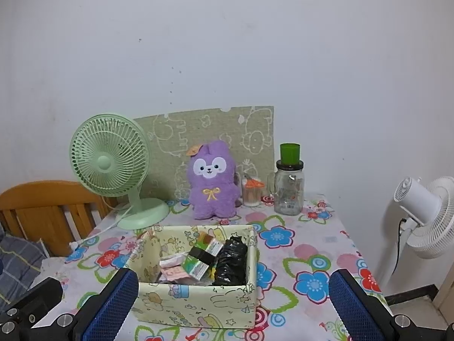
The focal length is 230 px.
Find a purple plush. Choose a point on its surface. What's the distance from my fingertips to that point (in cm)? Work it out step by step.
Where the fingertips would meet: pixel (234, 268), depth ≈ 12.9 cm
Purple plush: pixel (210, 173), depth ≈ 62.3 cm
Forward = object depth − fingertip depth = 62.3 − 12.9 = 49.4 cm
Right of the fingertips ≈ -6.1 cm
Down from the fingertips ≈ -12.1 cm
Distance = √(forward² + right² + down²) = √(49.4² + (-6.1)² + (-12.1)²) = 51.2 cm
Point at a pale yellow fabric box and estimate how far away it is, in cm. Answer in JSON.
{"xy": [196, 306], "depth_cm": 29.2}
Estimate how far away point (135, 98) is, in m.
0.629
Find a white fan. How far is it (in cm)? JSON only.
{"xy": [424, 228], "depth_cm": 55.9}
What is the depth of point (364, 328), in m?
0.071
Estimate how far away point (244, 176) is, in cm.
72.9
